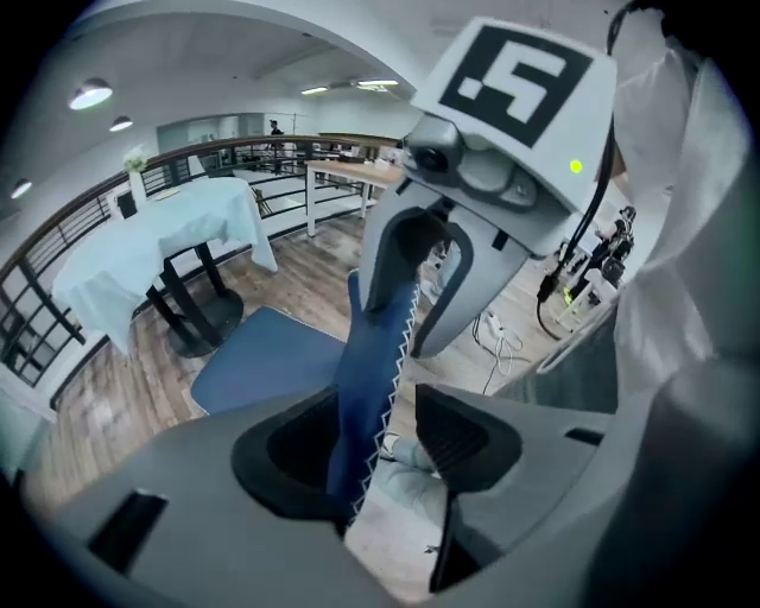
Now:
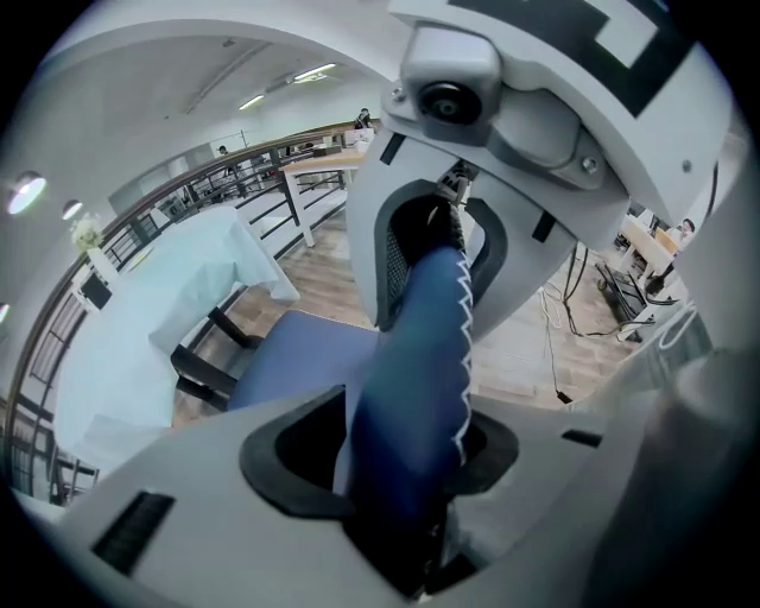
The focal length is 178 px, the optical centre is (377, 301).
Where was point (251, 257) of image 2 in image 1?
[242, 221]
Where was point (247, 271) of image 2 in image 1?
[236, 229]
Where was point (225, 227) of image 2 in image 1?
[232, 194]
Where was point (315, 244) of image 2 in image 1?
[315, 235]
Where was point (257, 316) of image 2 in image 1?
[241, 276]
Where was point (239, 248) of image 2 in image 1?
[235, 212]
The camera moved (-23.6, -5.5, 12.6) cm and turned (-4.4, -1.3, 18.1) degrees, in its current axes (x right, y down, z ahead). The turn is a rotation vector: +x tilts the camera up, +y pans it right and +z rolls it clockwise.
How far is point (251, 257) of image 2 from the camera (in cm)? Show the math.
In image 1: (242, 221)
Lens distortion: too large to triangulate
Estimated depth ≈ 41.6 cm
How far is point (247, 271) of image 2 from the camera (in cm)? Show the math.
In image 1: (236, 229)
Lens distortion: too large to triangulate
Estimated depth ≈ 37.4 cm
